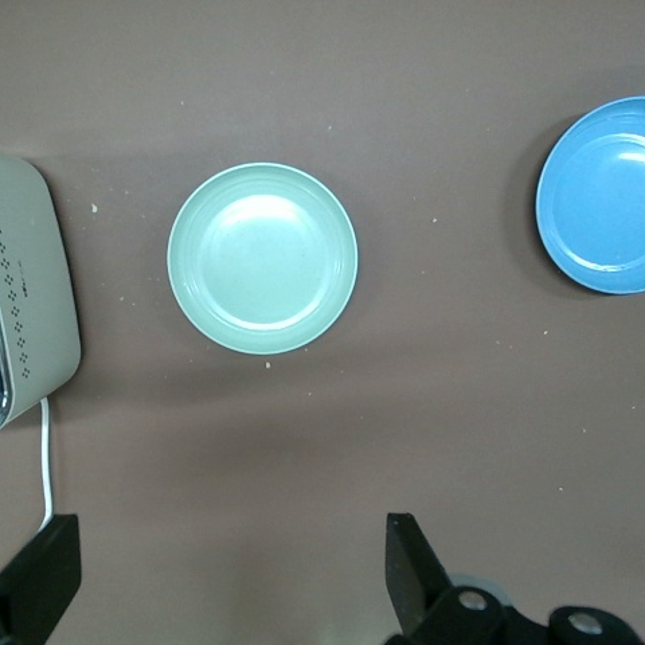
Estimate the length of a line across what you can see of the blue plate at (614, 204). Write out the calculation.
Real size ≈ 19.1 cm
Opposite edges: (614, 102), (614, 292)
Size in the image = 292 − 102 = 190 px
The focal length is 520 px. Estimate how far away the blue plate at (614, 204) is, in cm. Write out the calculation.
Depth = focal length × real size ÷ size in the image = 520 × 19.1 ÷ 190 = 52.3 cm
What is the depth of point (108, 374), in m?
0.590
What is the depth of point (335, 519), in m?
0.618
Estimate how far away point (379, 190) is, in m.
0.553
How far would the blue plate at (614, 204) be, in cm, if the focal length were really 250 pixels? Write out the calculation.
Depth = focal length × real size ÷ size in the image = 250 × 19.1 ÷ 190 = 25.1 cm
